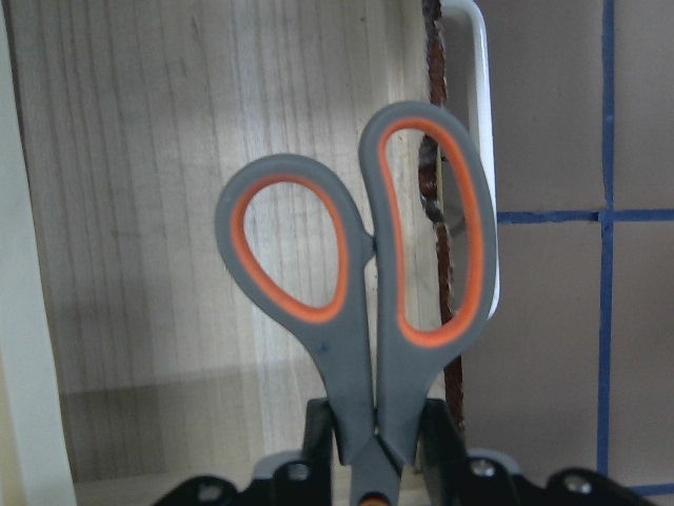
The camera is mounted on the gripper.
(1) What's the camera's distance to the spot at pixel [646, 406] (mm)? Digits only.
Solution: 425
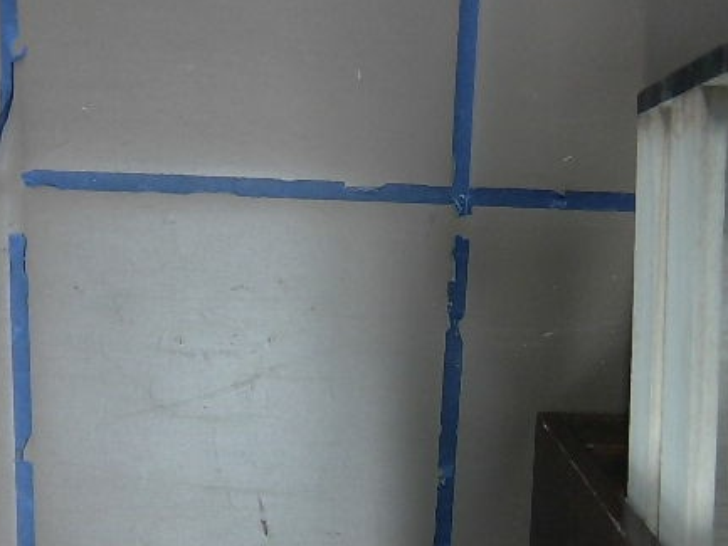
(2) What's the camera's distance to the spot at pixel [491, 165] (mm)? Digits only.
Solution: 419
